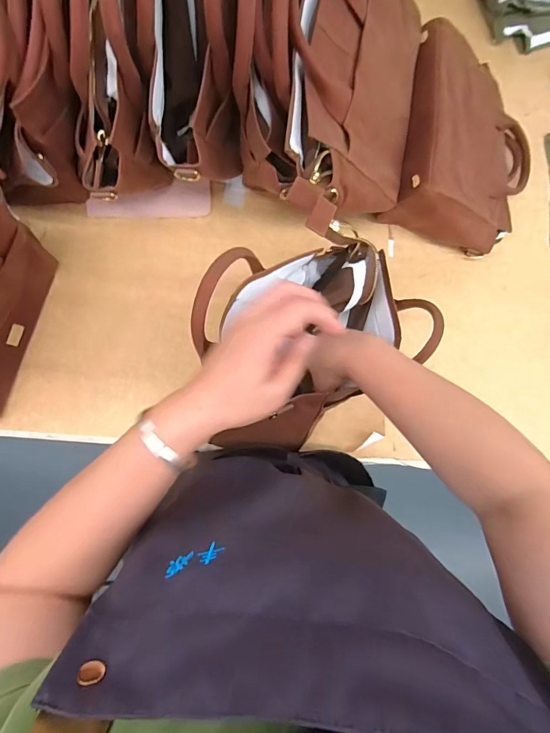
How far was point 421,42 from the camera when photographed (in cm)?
50.8

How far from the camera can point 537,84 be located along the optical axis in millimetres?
660

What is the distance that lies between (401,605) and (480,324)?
52.1cm

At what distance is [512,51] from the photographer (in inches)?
25.76

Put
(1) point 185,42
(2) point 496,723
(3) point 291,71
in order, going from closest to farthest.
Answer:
(2) point 496,723 < (3) point 291,71 < (1) point 185,42

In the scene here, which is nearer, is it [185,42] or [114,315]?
[185,42]

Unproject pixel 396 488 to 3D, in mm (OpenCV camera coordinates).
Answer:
(191, 191, 601)

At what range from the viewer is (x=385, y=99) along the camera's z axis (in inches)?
18.67

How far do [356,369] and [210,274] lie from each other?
0.531 feet

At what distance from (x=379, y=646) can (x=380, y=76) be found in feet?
1.825

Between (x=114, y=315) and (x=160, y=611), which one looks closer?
(x=160, y=611)

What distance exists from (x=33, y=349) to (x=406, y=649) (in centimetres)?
55.1

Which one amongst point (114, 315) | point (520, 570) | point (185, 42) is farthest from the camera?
point (114, 315)

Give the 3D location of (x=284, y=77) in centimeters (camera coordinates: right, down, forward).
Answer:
(0.9, -28.1, 37.3)

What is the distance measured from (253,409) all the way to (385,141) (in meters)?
0.414

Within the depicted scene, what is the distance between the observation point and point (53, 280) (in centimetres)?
54.3

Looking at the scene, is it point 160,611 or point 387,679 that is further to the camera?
point 160,611

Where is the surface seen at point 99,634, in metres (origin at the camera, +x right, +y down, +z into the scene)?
(-0.089, 0.136, 0.195)

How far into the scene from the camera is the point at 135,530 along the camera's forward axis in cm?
28.9

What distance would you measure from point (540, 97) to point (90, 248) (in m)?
0.784

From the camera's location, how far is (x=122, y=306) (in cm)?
55.1

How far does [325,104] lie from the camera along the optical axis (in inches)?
16.17

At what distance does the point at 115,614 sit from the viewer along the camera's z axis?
0.680 ft
